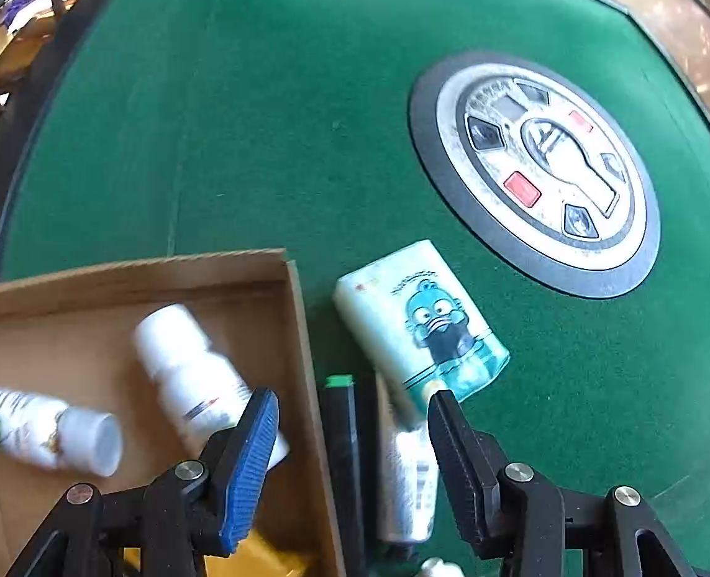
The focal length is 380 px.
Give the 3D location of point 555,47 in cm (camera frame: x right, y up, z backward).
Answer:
(21.1, 25.8, -30.5)

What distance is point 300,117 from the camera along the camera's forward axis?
0.727 feet

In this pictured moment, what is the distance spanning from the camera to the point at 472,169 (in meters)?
0.22

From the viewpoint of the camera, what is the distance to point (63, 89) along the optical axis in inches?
8.58

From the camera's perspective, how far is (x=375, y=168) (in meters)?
0.21

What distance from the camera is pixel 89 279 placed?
14.4 centimetres

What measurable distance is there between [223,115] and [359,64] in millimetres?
105

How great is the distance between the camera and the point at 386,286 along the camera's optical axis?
0.17 m

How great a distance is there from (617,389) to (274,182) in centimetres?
23.6

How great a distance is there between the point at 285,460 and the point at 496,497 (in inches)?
4.33

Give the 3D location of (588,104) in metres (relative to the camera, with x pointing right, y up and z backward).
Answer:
(0.214, 0.173, -0.275)

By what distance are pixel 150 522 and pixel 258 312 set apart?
0.403 ft

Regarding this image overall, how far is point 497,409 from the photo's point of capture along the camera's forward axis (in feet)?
0.58

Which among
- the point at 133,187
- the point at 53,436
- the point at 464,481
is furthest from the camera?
the point at 133,187

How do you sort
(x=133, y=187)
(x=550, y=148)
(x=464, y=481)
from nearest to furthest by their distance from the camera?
(x=464, y=481), (x=133, y=187), (x=550, y=148)

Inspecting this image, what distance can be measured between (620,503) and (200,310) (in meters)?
0.18

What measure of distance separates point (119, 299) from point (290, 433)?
10.6 centimetres

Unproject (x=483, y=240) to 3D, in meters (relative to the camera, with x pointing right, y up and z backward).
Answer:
(0.072, 0.028, -0.207)

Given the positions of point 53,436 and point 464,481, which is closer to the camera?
point 464,481

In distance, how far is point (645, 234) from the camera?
0.23m

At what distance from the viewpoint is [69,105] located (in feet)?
0.70

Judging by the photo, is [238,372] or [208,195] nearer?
[238,372]

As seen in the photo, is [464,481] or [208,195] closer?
[464,481]
